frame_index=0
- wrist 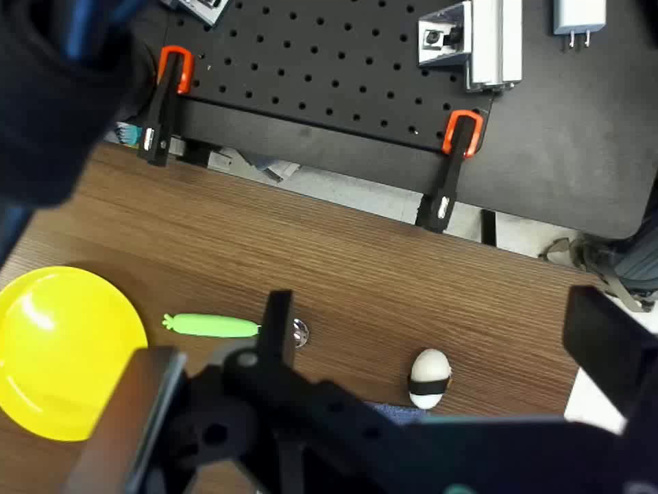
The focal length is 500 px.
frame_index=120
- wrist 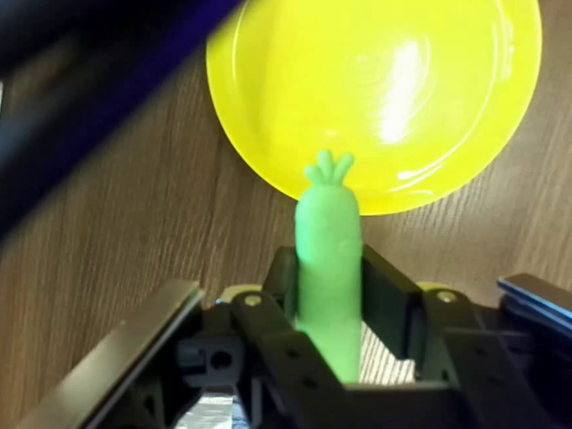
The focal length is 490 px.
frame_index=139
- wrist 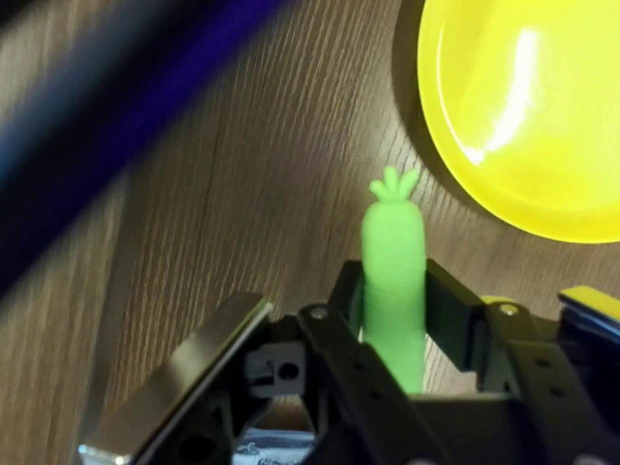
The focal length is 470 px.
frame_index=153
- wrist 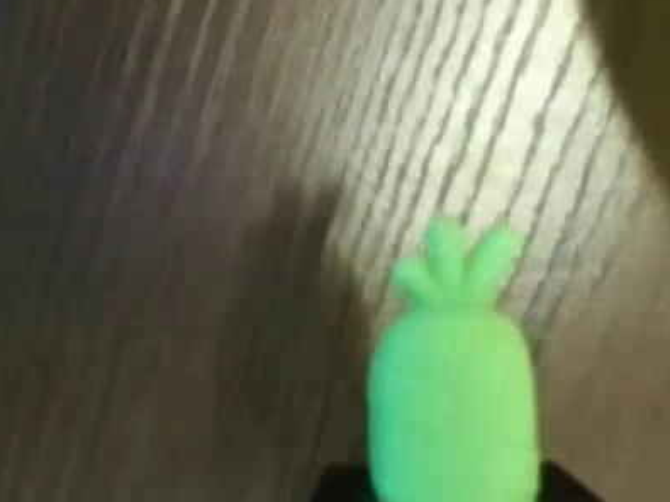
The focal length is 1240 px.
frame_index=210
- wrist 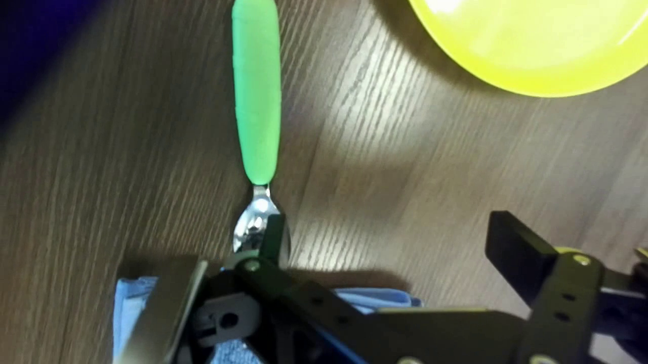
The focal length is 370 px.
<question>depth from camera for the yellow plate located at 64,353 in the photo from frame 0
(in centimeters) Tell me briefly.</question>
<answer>Somewhere near 55cm.</answer>
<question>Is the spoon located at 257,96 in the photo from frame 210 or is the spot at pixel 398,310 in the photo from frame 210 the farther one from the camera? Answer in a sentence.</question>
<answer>The spoon located at 257,96 in the photo from frame 210 is farther.</answer>
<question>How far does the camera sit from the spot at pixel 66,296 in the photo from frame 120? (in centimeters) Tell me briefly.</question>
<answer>Maybe 32cm.</answer>
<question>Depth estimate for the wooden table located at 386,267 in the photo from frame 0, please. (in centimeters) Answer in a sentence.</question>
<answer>It's about 50cm away.</answer>
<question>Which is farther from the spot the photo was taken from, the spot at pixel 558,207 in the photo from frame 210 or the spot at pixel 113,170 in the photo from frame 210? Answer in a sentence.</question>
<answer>The spot at pixel 558,207 in the photo from frame 210, it's more distant.</answer>
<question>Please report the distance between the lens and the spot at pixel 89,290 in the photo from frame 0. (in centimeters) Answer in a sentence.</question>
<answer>I'd estimate 54cm.</answer>
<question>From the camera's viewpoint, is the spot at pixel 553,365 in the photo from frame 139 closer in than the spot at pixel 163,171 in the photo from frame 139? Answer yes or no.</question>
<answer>Yes</answer>
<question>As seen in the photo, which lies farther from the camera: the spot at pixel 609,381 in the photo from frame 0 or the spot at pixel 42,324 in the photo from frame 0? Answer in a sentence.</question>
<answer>That's the spot at pixel 42,324 in the photo from frame 0.</answer>
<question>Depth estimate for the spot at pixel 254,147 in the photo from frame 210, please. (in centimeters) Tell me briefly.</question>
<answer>18cm or so.</answer>
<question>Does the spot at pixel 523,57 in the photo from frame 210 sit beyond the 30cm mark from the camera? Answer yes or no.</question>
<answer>No</answer>
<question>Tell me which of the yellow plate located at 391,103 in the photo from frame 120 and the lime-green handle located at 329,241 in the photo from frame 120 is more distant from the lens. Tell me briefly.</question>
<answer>The yellow plate, I'd say.</answer>
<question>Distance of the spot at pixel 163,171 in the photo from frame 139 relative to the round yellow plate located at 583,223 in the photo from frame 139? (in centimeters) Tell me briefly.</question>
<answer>Close to 22cm.</answer>
